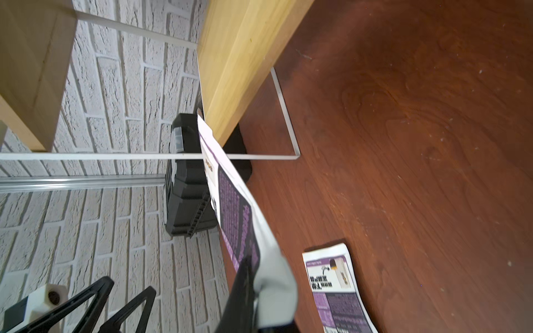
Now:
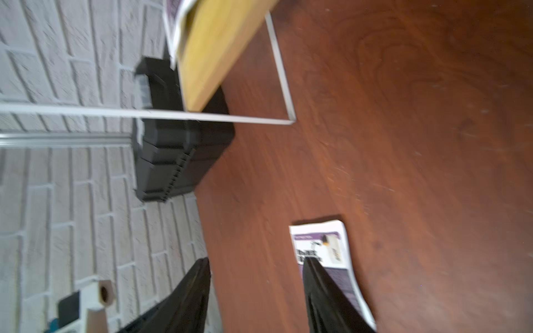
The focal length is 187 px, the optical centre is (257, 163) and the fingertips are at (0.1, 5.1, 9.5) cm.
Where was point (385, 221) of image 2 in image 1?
[383, 241]
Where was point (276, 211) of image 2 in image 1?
[289, 240]
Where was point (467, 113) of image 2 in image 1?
[429, 142]
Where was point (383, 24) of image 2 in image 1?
[358, 78]
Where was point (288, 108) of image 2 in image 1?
[294, 146]
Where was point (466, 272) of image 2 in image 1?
[460, 287]
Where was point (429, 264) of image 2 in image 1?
[427, 282]
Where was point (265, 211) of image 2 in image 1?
[280, 240]
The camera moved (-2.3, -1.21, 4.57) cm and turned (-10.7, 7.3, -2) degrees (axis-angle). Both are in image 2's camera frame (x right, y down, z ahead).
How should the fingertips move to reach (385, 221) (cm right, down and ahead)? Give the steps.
In image 1: (383, 241)
Lens distortion: small
With the camera's turn undone = (383, 241) rotated by (10.7, -7.3, 2) degrees = (343, 202)
Parallax in x = 343 − 385 = -42 px
Pixels from centre = 343 − 257 = 86 px
Depth = (focal length × move right − pixels from centre × move ahead) / parallax = (187 × (-2.3) − 86 × 4.57) / (-42) = (-430.1 − 393.02) / (-42) = -823.12 / (-42) = 19.6 cm
Right of the camera ≈ 13.5 cm
Down from the camera ≈ 5.7 cm
Offset = (right, down, depth) − fingertips = (13.5, 5.7, 19.6) − (0.1, 5.1, 9.5) = (13.4, 0.6, 10.1) cm
Is that point where the fingertips would close? no
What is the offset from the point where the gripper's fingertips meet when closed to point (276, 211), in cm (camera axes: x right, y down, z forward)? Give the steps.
In image 1: (289, 240)
Lens distortion: small
With the camera's turn undone = (289, 240) rotated by (10.7, -7.3, 2) degrees = (262, 202)
Parallax in x = 262 − 276 = -14 px
Pixels from centre = 262 − 257 = 5 px
Depth = (focal length × move right − pixels from centre × move ahead) / parallax = (187 × (-2.3) − 5 × 4.57) / (-14) = (-430.1 − 22.85) / (-14) = -452.95 / (-14) = 32.4 cm
Right of the camera ≈ 3.3 cm
Down from the camera ≈ 7.8 cm
Offset = (right, down, depth) − fingertips = (3.3, 7.8, 32.4) − (0.1, 5.1, 9.5) = (3.2, 2.7, 22.9) cm
Is that point where the fingertips would close? no
